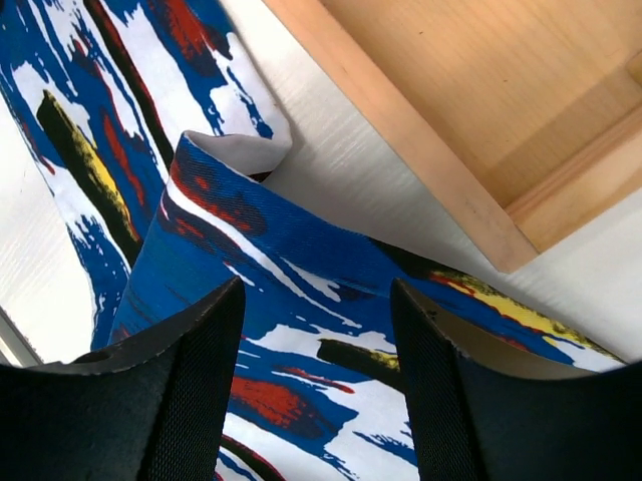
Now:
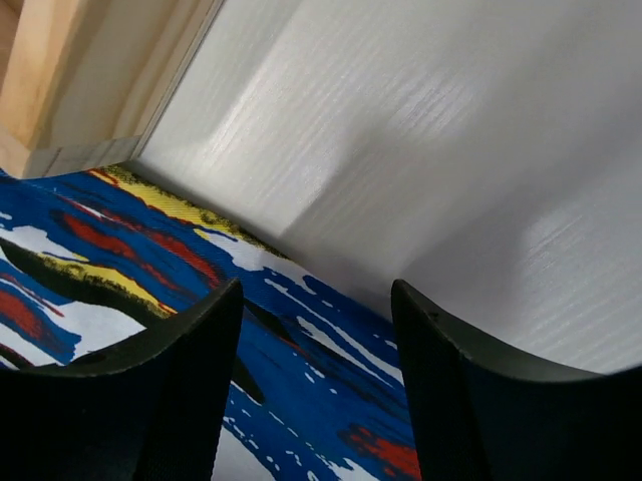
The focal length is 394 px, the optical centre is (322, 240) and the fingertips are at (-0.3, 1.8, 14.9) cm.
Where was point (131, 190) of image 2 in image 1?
[486, 300]
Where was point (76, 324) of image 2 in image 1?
[361, 400]
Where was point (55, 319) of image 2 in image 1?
[338, 396]
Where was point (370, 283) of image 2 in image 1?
out of view
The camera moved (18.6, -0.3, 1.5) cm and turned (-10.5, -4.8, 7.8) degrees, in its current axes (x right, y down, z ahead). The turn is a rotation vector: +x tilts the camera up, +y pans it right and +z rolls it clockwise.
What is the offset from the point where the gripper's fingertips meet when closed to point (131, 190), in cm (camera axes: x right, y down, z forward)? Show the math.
In image 1: (486, 300)
Lens distortion: small
Corrected for the turn = (486, 300) rotated by (10.5, 4.8, -7.8) degrees = (527, 203)
Parallax in x = 527 − 131 = 396 px
Pixels from centre = 527 − 322 = 205 px
Depth = (focal length × move right − pixels from centre × move ahead) ÷ parallax = (394 × 18.6 − 205 × 1.5) ÷ 396 = (7328.4 − 307.5) ÷ 396 = 7020.9 ÷ 396 = 17.7 cm
Right of the camera = (x − centre x) × depth ÷ focal length = (131 − 322) × 17.7 ÷ 394 = -8.6 cm
Down from the camera = (y − centre y) × depth ÷ focal length = (190 − 240) × 17.7 ÷ 394 = -2.2 cm
From the fingertips = (right, down, depth) − fingertips = (-8.6, -2.2, 17.7) − (-0.3, 1.8, 14.9) = (-8.3, -4.0, 2.8) cm
Would the fingertips close on that exact spot? no
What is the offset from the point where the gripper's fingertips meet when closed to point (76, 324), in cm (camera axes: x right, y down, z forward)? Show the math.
In image 1: (361, 400)
Lens distortion: small
Corrected for the turn = (361, 400) rotated by (10.5, 4.8, -7.8) degrees = (408, 314)
Parallax in x = 408 − 76 = 332 px
Pixels from centre = 408 − 322 = 86 px
Depth = (focal length × move right − pixels from centre × move ahead) ÷ parallax = (394 × 18.6 − 86 × 1.5) ÷ 332 = (7328.4 − 129) ÷ 332 = 7199.4 ÷ 332 = 21.7 cm
Right of the camera ≈ -13.7 cm
Down from the camera ≈ 4.7 cm
From the fingertips = (right, down, depth) − fingertips = (-13.7, 4.7, 21.7) − (-0.3, 1.8, 14.9) = (-13.4, 2.9, 6.8) cm
Would the fingertips close on that exact spot? no
